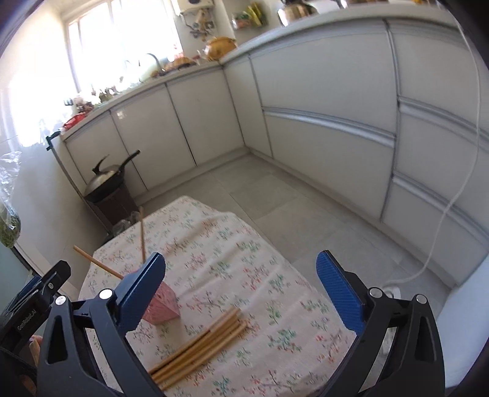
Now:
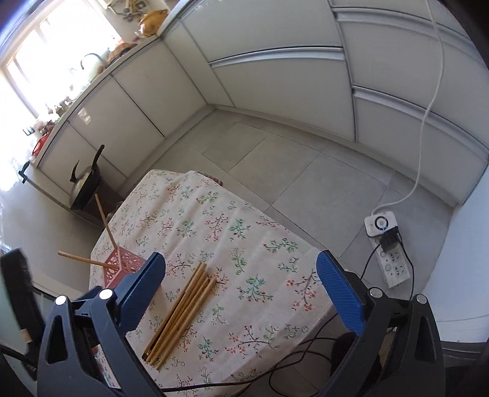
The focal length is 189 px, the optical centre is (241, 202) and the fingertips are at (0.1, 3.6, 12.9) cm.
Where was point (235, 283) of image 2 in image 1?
[266, 332]
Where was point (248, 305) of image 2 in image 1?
[276, 353]
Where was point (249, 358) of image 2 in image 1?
out of view
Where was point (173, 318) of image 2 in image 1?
[190, 352]
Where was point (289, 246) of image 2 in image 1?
[322, 307]
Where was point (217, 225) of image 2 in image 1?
[256, 276]
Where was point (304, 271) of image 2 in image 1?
[332, 330]
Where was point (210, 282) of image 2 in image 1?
[240, 326]
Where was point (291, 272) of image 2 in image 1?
[321, 330]
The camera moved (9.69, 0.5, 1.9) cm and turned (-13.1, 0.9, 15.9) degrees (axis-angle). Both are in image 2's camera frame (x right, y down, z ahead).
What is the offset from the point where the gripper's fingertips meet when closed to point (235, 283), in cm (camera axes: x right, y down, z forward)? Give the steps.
Match in image 1: (266, 332)
Lens distortion: too large to triangulate
Estimated depth: about 28.0 cm
Right of the camera: about -0.9 cm
Down from the camera: about 13.0 cm
From the fingertips = (right, down, depth) - fingertips = (-0.9, 13.0, 28.0) - (0.1, 3.6, 12.9) = (-1.0, 9.4, 15.1) cm
Between the fingers? no
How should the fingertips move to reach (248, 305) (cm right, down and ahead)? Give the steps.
Match in image 1: (276, 353)
Lens distortion: too large to triangulate
Estimated depth: about 25.0 cm
Right of the camera: about 1.0 cm
Down from the camera: about 15.3 cm
From the fingertips = (right, down, depth) - fingertips = (1.0, 15.3, 25.0) - (0.1, 3.6, 12.9) = (0.9, 11.7, 12.1) cm
Between the fingers? no
